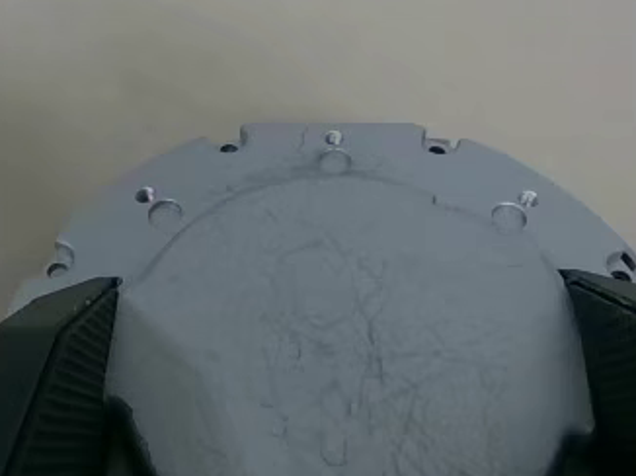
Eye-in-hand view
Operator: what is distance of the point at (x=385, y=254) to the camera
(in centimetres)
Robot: Around 9.7 cm.
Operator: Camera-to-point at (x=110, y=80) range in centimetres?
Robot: 15.8 cm.
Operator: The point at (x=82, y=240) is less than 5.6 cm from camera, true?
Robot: No
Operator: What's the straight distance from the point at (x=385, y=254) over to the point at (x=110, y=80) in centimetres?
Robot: About 8.7 cm.
